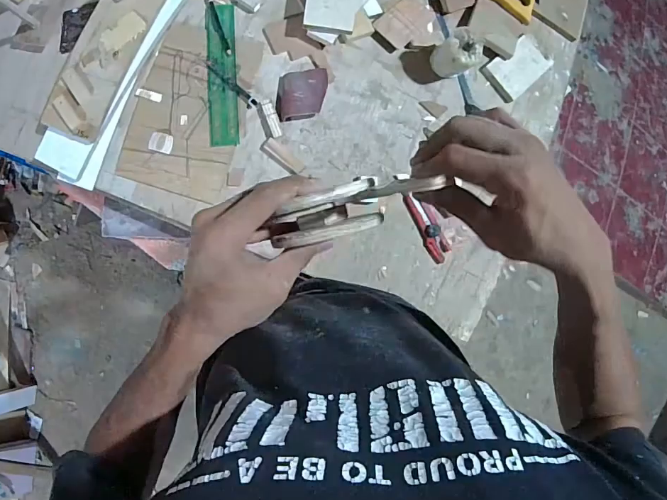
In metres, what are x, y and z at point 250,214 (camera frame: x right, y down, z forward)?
(-0.054, -0.024, 0.285)

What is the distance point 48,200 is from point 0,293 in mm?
418

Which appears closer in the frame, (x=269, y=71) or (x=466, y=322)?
(x=269, y=71)

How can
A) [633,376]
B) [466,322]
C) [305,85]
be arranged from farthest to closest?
1. [466,322]
2. [305,85]
3. [633,376]

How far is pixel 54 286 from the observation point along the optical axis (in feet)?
4.431

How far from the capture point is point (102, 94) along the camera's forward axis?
1.951 feet

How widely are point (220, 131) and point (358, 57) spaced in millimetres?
260

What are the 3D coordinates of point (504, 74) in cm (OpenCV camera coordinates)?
(30.5, -31.6, 69.0)

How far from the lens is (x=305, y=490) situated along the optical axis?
0.650 feet

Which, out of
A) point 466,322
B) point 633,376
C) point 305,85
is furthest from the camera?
point 466,322

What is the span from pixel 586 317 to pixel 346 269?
46.0 centimetres

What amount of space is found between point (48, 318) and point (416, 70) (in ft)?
4.808

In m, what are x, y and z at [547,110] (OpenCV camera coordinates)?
(0.411, -0.273, 0.738)

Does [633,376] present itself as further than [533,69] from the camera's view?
No

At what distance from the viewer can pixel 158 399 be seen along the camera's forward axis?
0.311 meters

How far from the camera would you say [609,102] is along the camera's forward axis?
1400 millimetres

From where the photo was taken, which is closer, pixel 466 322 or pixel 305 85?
pixel 305 85

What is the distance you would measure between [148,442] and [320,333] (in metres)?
0.179

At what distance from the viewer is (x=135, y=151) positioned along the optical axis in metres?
0.647

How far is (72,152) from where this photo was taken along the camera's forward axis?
0.610 meters

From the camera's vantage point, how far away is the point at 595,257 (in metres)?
0.271

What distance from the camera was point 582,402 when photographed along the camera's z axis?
0.332 m

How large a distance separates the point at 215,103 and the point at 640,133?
1.655 metres
